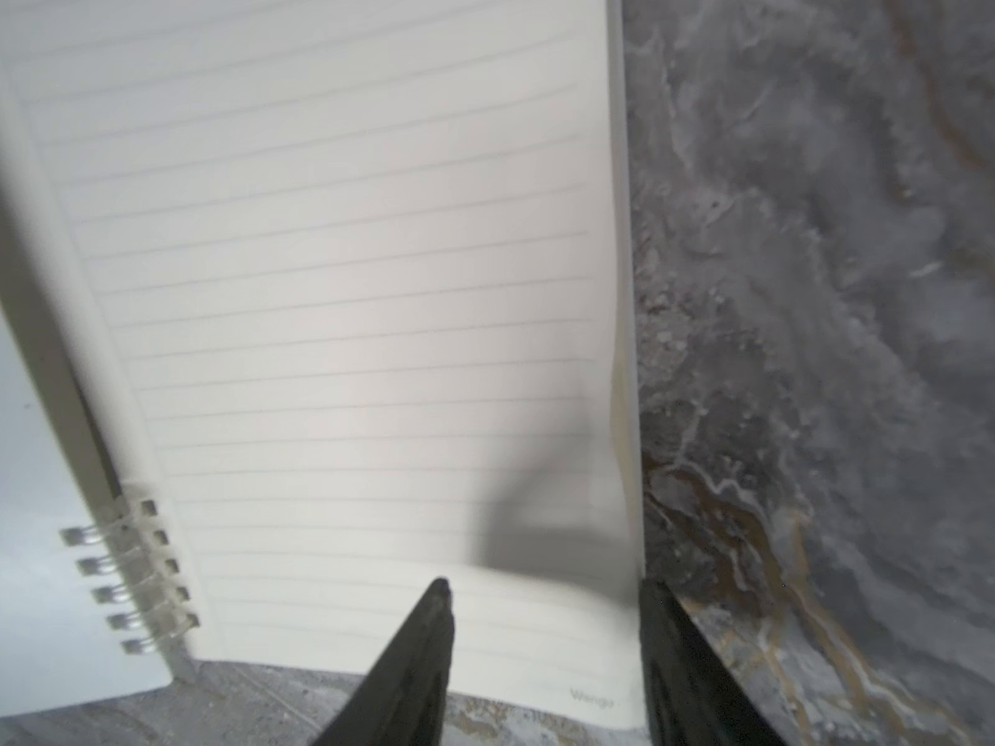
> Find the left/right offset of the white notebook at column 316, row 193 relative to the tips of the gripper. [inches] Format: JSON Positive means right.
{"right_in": -2.0}
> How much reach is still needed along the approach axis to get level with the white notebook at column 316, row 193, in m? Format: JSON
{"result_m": 0.033}
